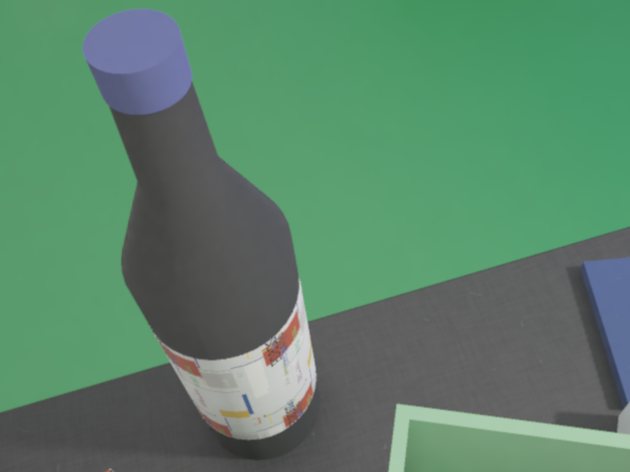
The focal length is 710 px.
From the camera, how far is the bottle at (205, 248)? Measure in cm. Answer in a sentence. The bottle at (205, 248) has a depth from the camera of 27.6 cm.
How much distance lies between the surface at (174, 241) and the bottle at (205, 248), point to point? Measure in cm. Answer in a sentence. The direct distance between the surface at (174, 241) and the bottle at (205, 248) works out to 1.2 cm.
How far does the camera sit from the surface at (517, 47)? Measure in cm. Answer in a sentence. The surface at (517, 47) has a depth from the camera of 197.6 cm.
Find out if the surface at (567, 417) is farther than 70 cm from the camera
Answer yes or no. no
